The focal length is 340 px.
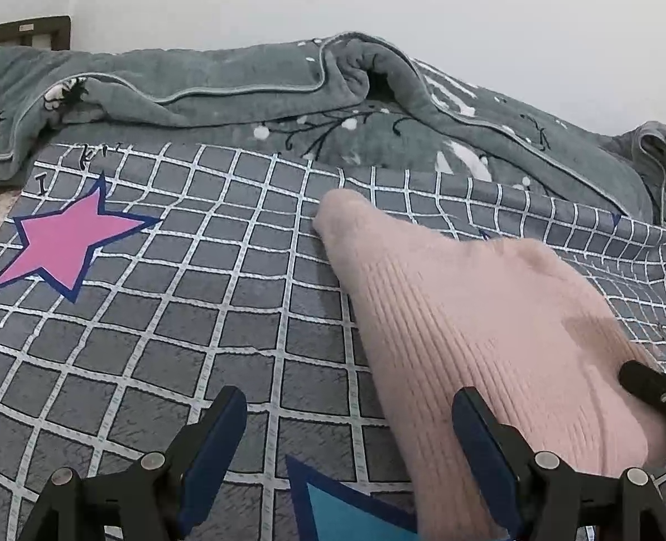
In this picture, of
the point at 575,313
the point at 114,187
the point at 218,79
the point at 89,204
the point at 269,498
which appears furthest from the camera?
the point at 218,79

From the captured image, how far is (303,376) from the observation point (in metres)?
0.182

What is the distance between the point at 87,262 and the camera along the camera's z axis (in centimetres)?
22.6

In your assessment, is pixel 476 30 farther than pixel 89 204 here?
Yes

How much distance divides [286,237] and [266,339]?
0.416ft

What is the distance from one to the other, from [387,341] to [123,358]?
14.5cm

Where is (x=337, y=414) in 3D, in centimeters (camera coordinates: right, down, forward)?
(0.2, 7.3, 16.4)

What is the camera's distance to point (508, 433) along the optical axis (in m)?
0.079

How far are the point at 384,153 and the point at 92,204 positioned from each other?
0.339 m

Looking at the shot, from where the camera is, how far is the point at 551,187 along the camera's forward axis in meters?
0.428

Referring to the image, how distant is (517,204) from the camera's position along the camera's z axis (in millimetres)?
406

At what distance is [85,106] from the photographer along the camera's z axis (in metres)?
0.324

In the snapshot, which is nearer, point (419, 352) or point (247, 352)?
point (419, 352)

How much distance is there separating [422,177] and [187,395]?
1.199 ft

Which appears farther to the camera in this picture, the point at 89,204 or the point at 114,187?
the point at 114,187

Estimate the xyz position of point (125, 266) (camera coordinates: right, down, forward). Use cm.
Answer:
(-16.1, -0.6, 23.2)

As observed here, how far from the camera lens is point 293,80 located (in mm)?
406

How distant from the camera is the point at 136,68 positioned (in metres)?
0.386

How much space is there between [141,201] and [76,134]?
0.177m

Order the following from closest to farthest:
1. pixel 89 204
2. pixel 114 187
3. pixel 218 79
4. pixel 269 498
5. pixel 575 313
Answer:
1. pixel 269 498
2. pixel 575 313
3. pixel 89 204
4. pixel 114 187
5. pixel 218 79

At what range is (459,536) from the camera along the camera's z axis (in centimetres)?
7.7

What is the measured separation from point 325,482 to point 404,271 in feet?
0.382

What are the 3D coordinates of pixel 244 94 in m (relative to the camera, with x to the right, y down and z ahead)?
(-0.113, -0.224, 0.384)
